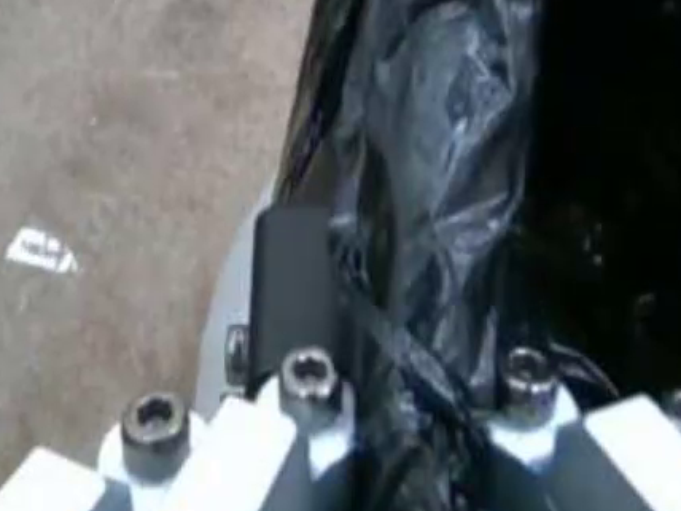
Point (x=54, y=218) is how far from the camera? A rough figure will do. -> 56cm
Compute the depth difference, point (x=42, y=392) minus point (x=393, y=347). A rough figure will do. -> 40cm
Estimate the distance that separates point (x=462, y=425) and point (x=54, y=218). A rough figure will do. -> 51cm
Which is closer to where the photo was taken from, point (x=35, y=56) or point (x=462, y=425)? -> point (x=462, y=425)
